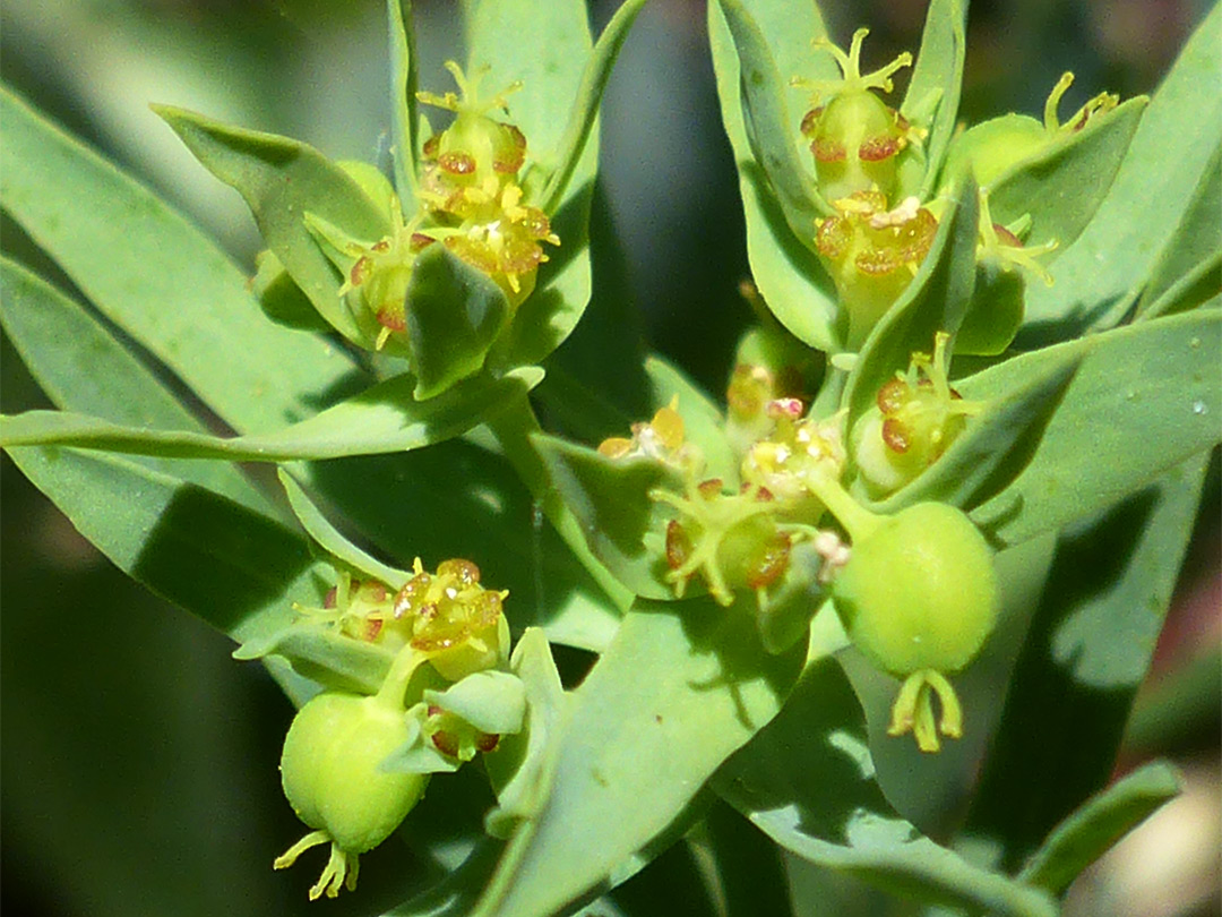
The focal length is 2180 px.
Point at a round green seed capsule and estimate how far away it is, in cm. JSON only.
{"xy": [346, 780], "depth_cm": 3.8}
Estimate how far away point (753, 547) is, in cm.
3.9
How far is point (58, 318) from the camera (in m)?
0.046
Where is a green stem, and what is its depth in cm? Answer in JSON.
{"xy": [547, 491], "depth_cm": 4.3}
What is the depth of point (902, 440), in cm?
3.9
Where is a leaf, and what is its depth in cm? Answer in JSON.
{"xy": [1083, 662], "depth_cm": 4.7}
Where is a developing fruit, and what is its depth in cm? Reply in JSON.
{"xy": [920, 608], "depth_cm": 3.7}
